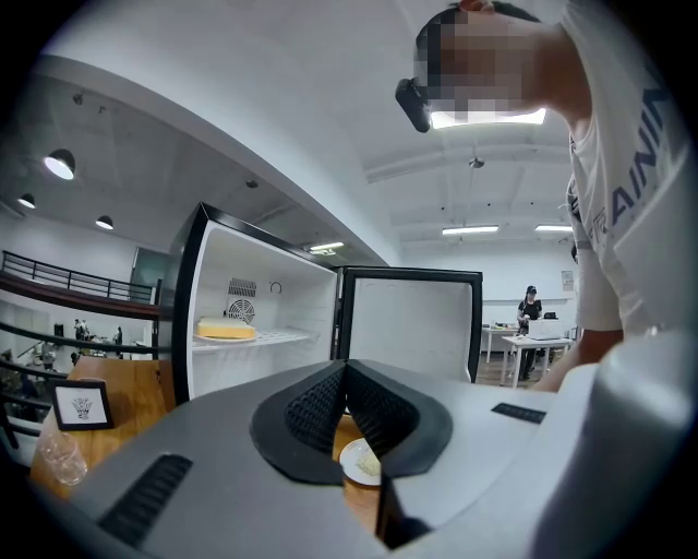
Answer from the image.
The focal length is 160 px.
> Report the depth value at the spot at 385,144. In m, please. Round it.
2.17 m from the camera.
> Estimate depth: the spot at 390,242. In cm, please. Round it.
The spot at 390,242 sits about 398 cm away.
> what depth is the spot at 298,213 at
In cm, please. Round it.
Estimated at 341 cm.
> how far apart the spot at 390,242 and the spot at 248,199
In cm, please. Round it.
Around 336 cm.
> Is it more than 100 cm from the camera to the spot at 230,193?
Yes
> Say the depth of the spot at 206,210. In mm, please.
191 mm.
